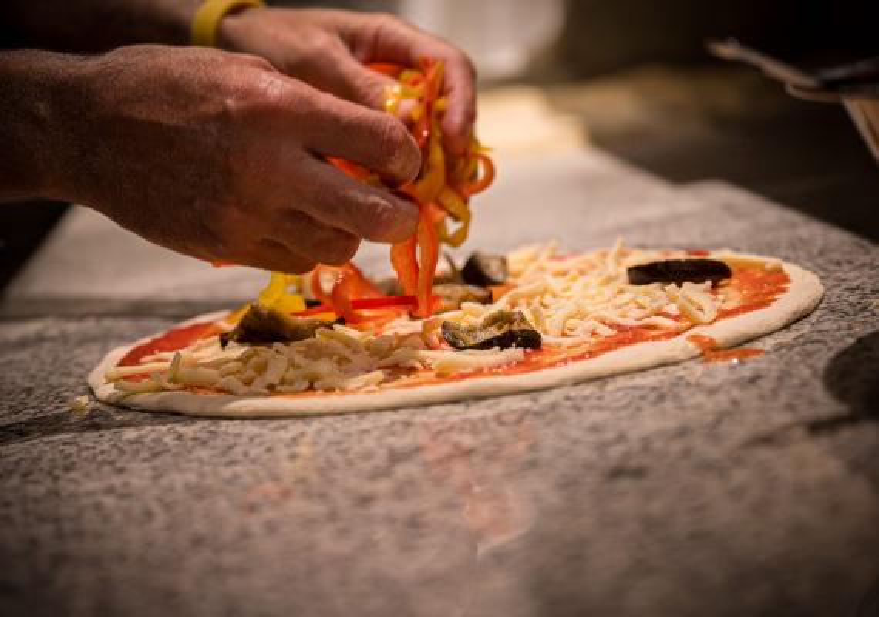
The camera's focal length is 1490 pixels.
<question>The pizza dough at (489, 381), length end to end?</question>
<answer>29.0 centimetres</answer>
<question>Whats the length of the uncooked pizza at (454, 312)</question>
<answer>31.3 centimetres</answer>
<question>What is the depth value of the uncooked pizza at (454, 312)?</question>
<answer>65.9 centimetres</answer>
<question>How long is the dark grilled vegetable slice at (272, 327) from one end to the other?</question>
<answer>4.9 centimetres</answer>
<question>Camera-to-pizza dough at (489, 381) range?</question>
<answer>58.3 centimetres</answer>
